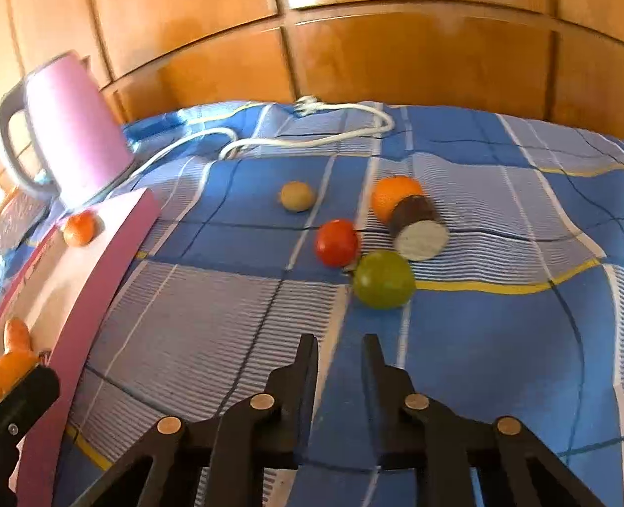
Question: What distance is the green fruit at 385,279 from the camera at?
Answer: Along the camera's viewing axis, the green fruit at 385,279 is 15.1 centimetres out.

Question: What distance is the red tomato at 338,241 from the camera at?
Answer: Along the camera's viewing axis, the red tomato at 338,241 is 18.6 centimetres out.

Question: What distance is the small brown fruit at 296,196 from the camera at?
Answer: Along the camera's viewing axis, the small brown fruit at 296,196 is 24.2 centimetres out.

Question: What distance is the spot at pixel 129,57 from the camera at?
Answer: Along the camera's viewing axis, the spot at pixel 129,57 is 41.4 centimetres out.

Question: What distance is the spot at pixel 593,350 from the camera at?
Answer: Along the camera's viewing axis, the spot at pixel 593,350 is 10.0 centimetres out.

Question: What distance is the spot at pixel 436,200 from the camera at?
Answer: Along the camera's viewing axis, the spot at pixel 436,200 is 22.5 centimetres out.

